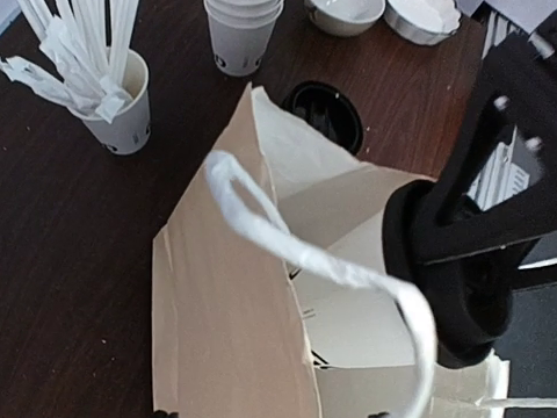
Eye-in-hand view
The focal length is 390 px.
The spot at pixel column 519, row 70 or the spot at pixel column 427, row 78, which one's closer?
The spot at pixel column 519, row 70, I think.
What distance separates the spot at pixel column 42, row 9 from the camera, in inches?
10.5 inches from the camera.
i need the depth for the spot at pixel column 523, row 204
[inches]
I'd say 4.1 inches.
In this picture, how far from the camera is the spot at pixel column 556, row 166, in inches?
It's 3.7 inches away.
